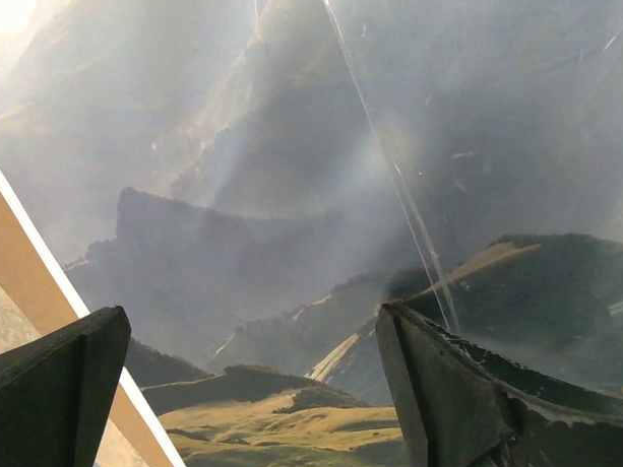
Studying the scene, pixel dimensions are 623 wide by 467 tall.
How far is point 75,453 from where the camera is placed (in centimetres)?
10.4

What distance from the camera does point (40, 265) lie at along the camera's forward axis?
9.56 inches

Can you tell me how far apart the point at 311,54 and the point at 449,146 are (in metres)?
0.047

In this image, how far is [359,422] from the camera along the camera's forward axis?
187 millimetres

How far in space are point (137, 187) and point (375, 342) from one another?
0.377 feet

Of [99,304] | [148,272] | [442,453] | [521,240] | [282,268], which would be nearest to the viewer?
[442,453]

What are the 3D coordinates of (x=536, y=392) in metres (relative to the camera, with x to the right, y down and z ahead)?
(0.038, 0.027, 0.077)

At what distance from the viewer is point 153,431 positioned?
0.276 m

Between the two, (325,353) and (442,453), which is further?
(325,353)

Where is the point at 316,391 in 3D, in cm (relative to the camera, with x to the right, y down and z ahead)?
(0.2, 6.9, 19.0)

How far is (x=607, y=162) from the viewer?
4.36 inches

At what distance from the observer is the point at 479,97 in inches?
4.51

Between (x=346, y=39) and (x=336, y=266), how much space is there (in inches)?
2.89

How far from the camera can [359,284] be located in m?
0.155

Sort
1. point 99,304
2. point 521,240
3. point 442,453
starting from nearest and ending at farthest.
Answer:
point 442,453, point 521,240, point 99,304

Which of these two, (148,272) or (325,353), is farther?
(148,272)

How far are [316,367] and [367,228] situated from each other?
0.071 m

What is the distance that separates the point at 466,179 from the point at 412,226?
0.022m

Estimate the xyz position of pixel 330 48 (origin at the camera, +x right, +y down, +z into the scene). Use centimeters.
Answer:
(0.5, -5.2, 12.3)

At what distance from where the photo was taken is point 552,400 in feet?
0.232

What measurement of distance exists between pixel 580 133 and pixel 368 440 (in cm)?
14.5

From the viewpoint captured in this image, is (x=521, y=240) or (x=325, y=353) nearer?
(x=521, y=240)

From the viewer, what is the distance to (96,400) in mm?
116
